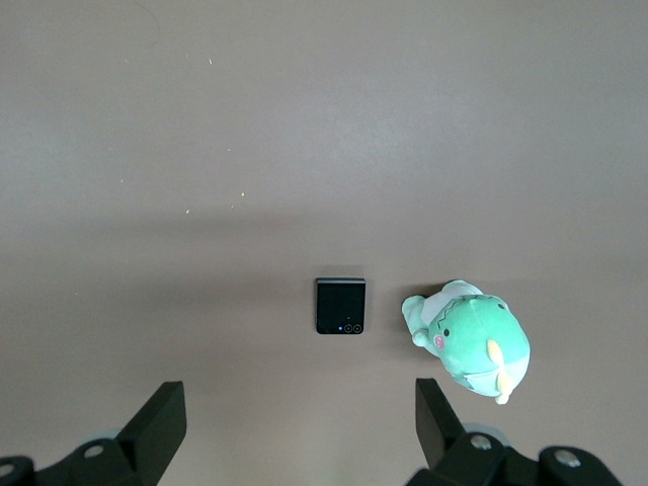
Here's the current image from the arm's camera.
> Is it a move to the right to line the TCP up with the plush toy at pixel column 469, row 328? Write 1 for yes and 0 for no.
1
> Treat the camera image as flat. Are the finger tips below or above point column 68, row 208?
Below.
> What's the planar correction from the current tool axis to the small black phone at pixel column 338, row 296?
Right by 32 mm, down by 62 mm.
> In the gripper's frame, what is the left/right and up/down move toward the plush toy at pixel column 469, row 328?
Right by 166 mm, down by 59 mm.
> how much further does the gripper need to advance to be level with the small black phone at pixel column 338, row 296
401 mm.
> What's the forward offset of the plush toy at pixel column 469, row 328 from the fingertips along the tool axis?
247 mm.
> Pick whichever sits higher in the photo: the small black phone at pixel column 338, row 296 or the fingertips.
The small black phone at pixel column 338, row 296.
